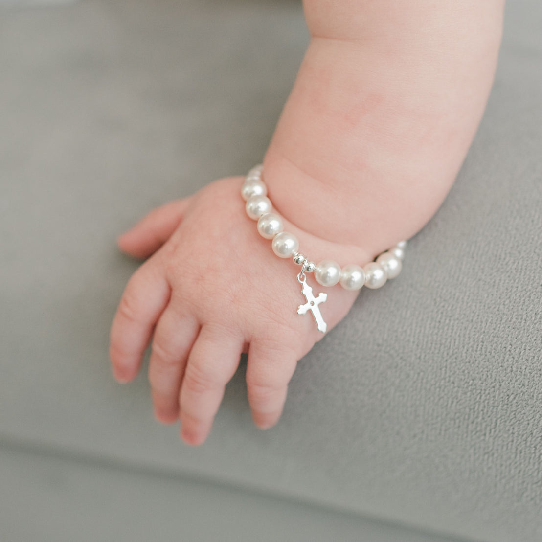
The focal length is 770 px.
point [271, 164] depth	7.6 inches
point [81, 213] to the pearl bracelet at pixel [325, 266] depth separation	1.4 inches
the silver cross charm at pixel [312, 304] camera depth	7.1 inches
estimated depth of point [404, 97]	7.0 inches
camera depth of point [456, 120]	7.2 inches
